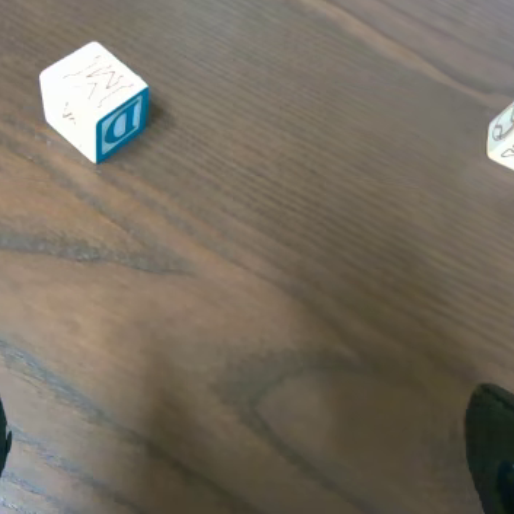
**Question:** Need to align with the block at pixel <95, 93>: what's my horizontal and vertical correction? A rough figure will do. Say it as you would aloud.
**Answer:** Two inches to the left and two inches up

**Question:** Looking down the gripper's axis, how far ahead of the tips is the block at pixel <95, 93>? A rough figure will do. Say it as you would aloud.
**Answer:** Four inches

